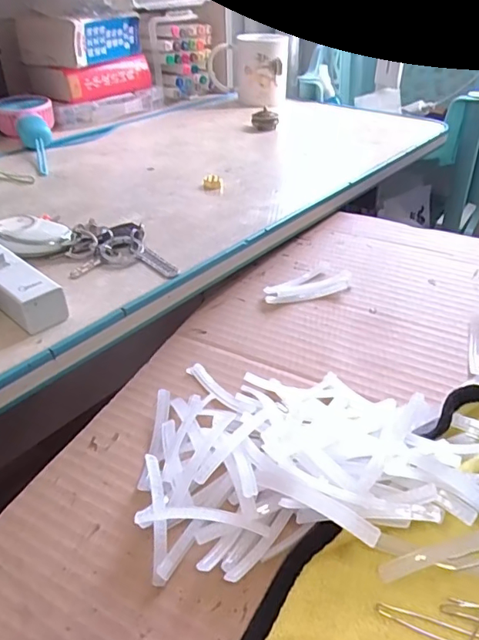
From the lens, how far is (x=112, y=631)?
0.745 ft

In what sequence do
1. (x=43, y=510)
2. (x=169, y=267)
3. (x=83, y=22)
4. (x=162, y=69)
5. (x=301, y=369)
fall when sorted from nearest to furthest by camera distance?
(x=43, y=510) < (x=301, y=369) < (x=169, y=267) < (x=83, y=22) < (x=162, y=69)

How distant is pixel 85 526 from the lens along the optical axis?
268 mm

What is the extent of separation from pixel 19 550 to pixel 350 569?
168 mm

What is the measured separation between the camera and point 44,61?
73.6cm

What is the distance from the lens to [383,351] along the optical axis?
362mm

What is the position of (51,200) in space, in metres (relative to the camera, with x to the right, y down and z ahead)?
(-0.189, -0.120, 0.511)

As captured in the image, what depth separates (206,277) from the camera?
400 mm

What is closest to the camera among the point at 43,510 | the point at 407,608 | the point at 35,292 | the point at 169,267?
the point at 407,608

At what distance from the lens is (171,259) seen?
39.9 cm

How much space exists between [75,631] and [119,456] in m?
0.094

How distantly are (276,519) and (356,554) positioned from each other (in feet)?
0.139

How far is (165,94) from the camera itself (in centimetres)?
85.4

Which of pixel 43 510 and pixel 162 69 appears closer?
pixel 43 510

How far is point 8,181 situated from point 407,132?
524 mm

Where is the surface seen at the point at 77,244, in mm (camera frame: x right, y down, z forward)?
(-131, -61, 409)

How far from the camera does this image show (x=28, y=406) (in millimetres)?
387

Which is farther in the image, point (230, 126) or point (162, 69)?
point (162, 69)

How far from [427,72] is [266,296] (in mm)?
797

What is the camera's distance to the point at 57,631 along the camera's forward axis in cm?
22.9

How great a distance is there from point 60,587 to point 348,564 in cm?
13.9

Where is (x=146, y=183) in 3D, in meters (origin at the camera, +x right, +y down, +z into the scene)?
(-0.100, -0.148, 0.547)
